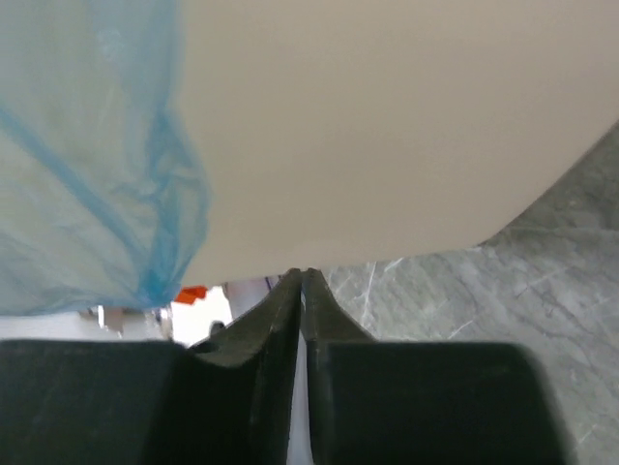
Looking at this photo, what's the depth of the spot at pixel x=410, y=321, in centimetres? 32.4
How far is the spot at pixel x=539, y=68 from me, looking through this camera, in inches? 5.2
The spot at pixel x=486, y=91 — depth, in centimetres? 13.5
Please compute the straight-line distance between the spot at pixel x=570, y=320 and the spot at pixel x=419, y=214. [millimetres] 95
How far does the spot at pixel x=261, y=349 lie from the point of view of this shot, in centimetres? 7.6
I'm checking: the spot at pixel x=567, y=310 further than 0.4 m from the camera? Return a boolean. False
